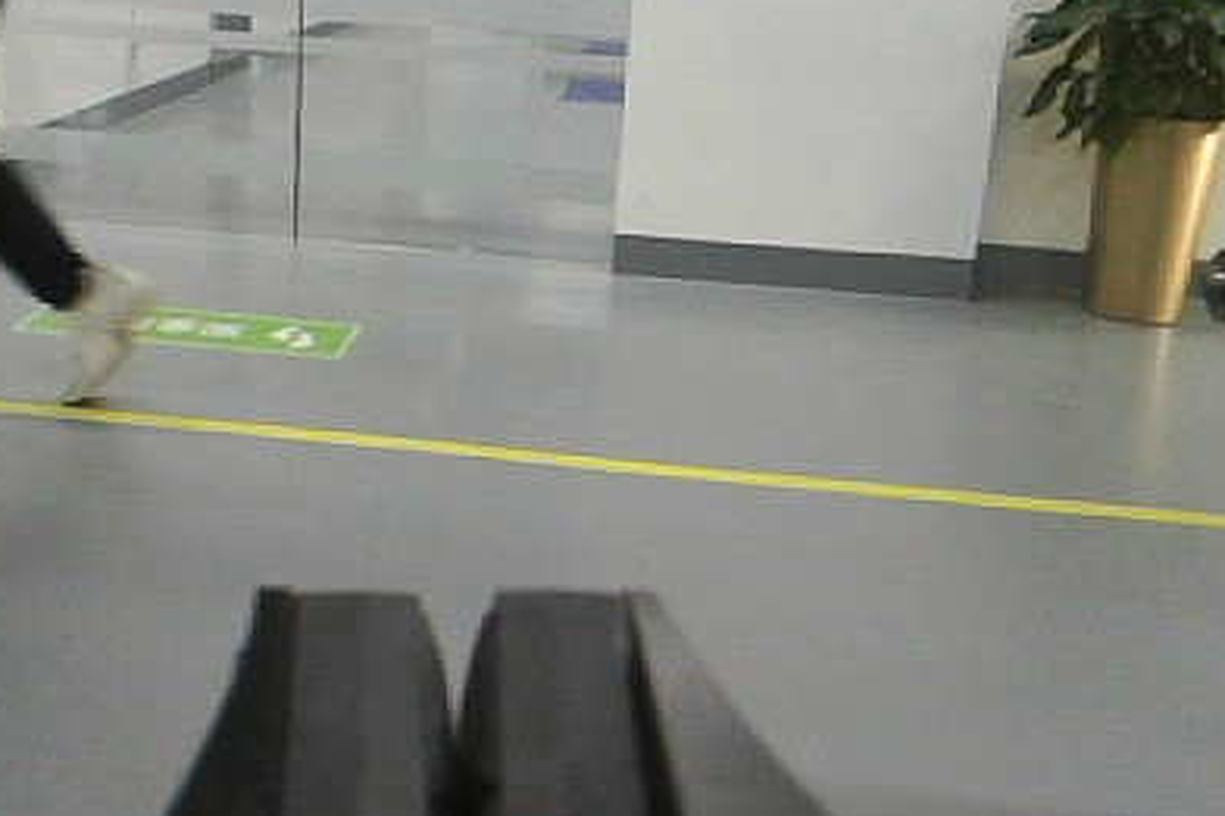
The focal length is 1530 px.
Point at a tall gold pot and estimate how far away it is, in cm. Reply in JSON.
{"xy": [1154, 186], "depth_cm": 378.1}
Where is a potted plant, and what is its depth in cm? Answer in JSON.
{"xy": [1167, 45], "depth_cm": 357.3}
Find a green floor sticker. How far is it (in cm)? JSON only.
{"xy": [273, 336], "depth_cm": 335.0}
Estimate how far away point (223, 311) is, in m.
3.512
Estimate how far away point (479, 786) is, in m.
0.095
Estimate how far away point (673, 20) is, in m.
3.920
